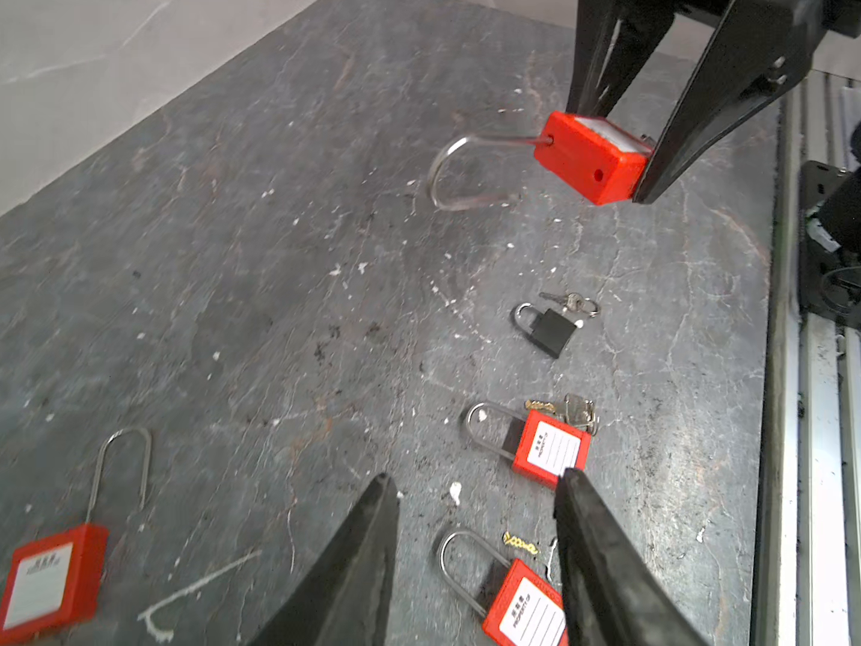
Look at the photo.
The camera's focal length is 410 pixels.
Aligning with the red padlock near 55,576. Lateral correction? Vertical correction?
left by 23.9 cm, then down by 16.2 cm
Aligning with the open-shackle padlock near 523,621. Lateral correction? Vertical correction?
right by 2.8 cm, then down by 17.8 cm
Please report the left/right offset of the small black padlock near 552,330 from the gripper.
right by 6.5 cm
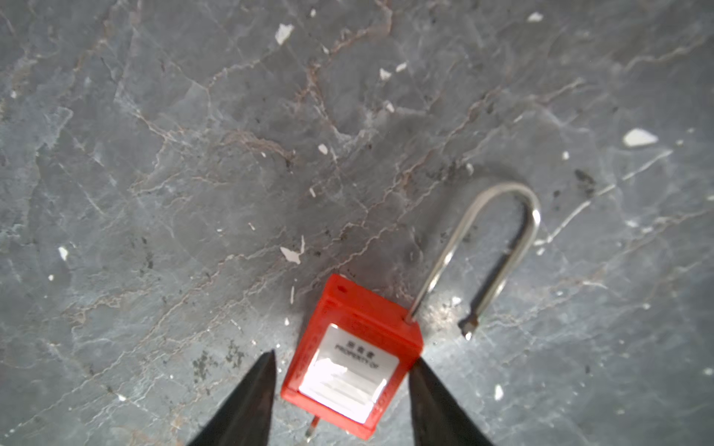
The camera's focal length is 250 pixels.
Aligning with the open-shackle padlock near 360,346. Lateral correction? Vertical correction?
right by 0.8 cm, then up by 1.1 cm
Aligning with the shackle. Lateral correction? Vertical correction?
right by 6.7 cm, then up by 5.6 cm
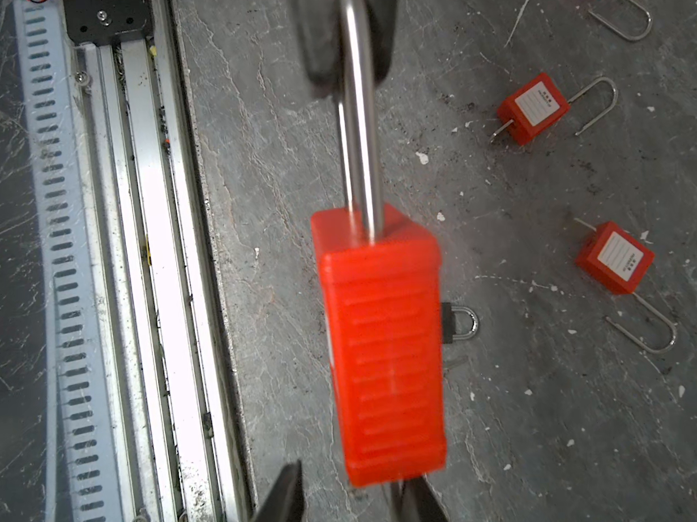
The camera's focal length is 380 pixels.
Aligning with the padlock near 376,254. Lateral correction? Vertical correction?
right by 0.5 cm, then up by 6.1 cm
